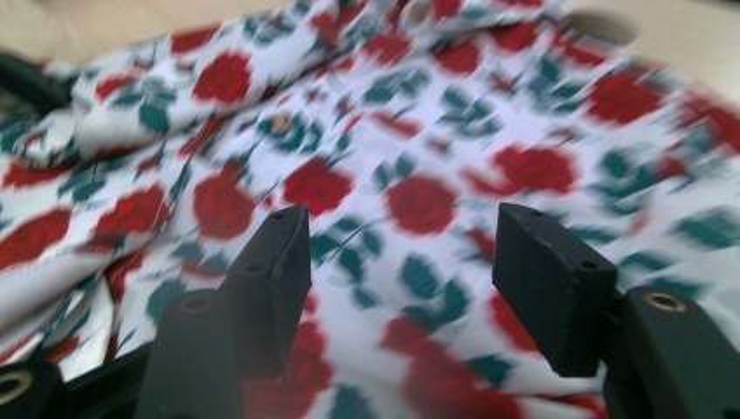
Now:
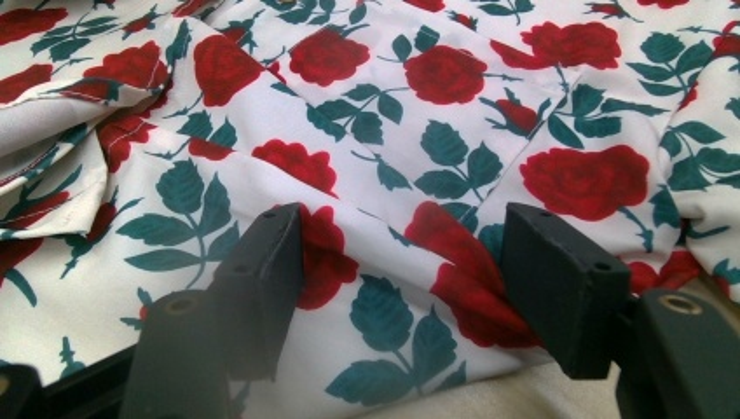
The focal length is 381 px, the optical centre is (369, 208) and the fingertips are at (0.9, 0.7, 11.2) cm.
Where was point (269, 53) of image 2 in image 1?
[264, 185]
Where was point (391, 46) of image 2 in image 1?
[375, 174]
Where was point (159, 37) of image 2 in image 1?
[164, 178]
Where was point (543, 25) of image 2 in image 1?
[507, 149]
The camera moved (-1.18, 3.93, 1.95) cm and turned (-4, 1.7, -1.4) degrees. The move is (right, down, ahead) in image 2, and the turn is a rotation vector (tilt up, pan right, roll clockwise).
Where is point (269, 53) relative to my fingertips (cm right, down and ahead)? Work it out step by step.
Same point in image 1: (264, 185)
Lens distortion: small
With the camera's turn undone = (264, 185) rotated by (4, -1.7, 1.4) degrees = (252, 155)
Parallax in y = 155 − 53 = 102 px
Pixels from centre = 155 − 208 = -53 px
Depth = (focal length × move down − pixels from centre × move ahead) ÷ parallax = (381 × 3.93 − (-53) × 1.95) ÷ 102 = (1497.33 − (-103.35)) ÷ 102 = 1600.68 ÷ 102 = 15.7 cm
Right of the camera = (x − centre x) × depth ÷ focal length = (269 − 369) × 15.7 ÷ 381 = -4.1 cm
Down from the camera = (y − centre y) × depth ÷ focal length = (53 − 208) × 15.7 ÷ 381 = -6.4 cm
Offset = (right, down, depth) − fingertips = (-4.1, -6.4, 15.7) − (0.9, 0.7, 11.2) = (-5.0, -7.1, 4.5) cm
Between the fingers? no
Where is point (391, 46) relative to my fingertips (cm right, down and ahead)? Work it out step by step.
Same point in image 1: (375, 174)
Lens distortion: small
With the camera's turn undone = (375, 174) rotated by (4, -1.7, 1.4) degrees = (365, 147)
Parallax in y = 147 − 46 = 101 px
Pixels from centre = 147 − 208 = -61 px
Depth = (focal length × move down − pixels from centre × move ahead) ÷ parallax = (381 × 3.93 − (-61) × 1.95) ÷ 101 = (1497.33 − (-118.95)) ÷ 101 = 1616.28 ÷ 101 = 16.0 cm
Right of the camera = (x − centre x) × depth ÷ focal length = (391 − 369) × 16.0 ÷ 381 = 0.9 cm
Down from the camera = (y − centre y) × depth ÷ focal length = (46 − 208) × 16.0 ÷ 381 = -6.8 cm
Offset = (right, down, depth) − fingertips = (0.9, -6.8, 16.0) − (0.9, 0.7, 11.2) = (0.0, -7.5, 4.8) cm
Between the fingers? no
